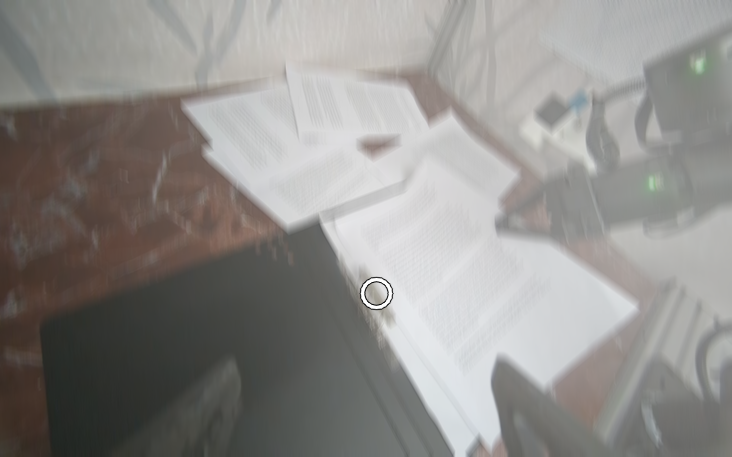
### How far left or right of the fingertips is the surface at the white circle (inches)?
0.7 inches to the right.

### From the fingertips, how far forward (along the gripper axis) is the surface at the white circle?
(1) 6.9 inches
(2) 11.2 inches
1

